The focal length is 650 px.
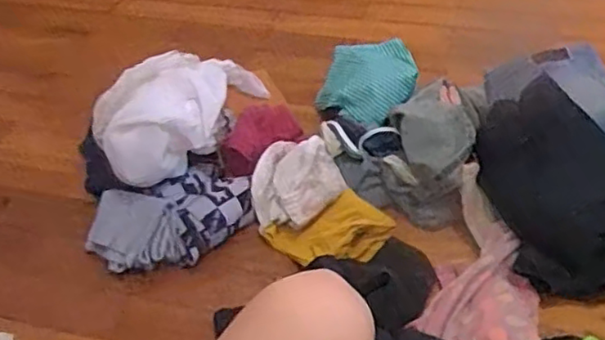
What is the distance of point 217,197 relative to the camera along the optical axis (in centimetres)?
109.6

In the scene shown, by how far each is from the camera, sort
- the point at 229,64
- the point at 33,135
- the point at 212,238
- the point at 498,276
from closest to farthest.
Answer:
the point at 498,276 < the point at 212,238 < the point at 229,64 < the point at 33,135

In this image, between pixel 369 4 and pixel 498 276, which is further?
pixel 369 4

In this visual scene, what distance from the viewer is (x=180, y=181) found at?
113.0 cm

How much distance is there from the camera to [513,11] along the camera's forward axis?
5.104 feet

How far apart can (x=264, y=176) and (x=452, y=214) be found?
0.328 m

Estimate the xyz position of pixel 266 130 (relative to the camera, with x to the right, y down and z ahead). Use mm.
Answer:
(-66, -72, 1171)

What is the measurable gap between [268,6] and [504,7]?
59.4cm

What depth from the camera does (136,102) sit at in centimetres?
104.9

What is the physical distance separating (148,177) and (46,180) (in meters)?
0.276

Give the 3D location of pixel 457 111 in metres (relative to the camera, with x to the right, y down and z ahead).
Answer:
(0.262, -0.099, 1.096)

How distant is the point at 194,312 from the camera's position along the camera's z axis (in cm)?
106.2

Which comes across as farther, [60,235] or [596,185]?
[60,235]

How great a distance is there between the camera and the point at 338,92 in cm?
125.7

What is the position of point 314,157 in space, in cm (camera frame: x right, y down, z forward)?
(2.0, -2.1, 109.6)

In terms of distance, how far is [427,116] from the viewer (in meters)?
1.063

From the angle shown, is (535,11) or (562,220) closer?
(562,220)

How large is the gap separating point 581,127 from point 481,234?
0.230 metres

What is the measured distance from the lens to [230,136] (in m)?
1.134

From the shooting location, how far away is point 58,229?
1.145 m

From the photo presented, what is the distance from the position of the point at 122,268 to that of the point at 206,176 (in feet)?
0.696

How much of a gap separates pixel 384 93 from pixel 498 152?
282 mm

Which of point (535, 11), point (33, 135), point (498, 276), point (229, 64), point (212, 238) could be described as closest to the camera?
point (498, 276)
